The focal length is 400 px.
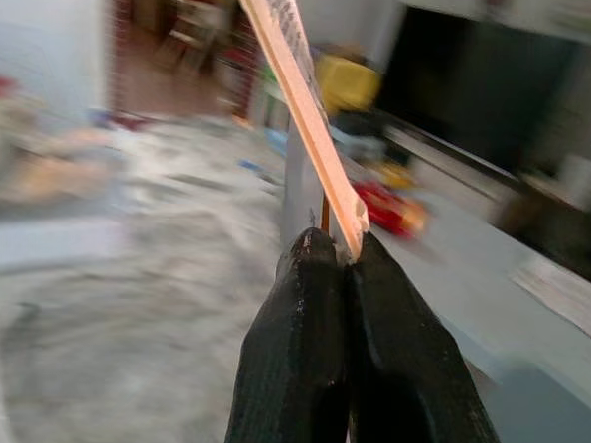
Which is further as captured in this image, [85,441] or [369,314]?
[85,441]

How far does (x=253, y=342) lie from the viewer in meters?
0.063

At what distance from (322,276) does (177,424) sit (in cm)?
104.4

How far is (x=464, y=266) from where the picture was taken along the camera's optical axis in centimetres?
97.4

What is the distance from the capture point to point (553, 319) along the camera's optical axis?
876 millimetres

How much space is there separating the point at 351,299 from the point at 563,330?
991mm

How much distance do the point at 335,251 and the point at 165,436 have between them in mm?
1027

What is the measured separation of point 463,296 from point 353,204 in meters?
0.881

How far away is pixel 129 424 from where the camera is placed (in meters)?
0.930

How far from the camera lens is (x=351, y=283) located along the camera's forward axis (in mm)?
73

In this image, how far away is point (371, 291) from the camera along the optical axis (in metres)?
0.068

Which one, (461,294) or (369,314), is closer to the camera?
(369,314)

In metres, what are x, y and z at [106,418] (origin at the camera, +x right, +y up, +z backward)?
(-0.435, -0.454, -0.929)

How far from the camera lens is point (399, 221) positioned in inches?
37.68

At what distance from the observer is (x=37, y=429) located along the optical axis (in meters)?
0.876

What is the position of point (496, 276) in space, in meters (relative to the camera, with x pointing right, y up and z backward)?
(0.484, -0.133, -0.967)

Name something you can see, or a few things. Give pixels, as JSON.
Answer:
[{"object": "thin flat strip", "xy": [301, 100]}]
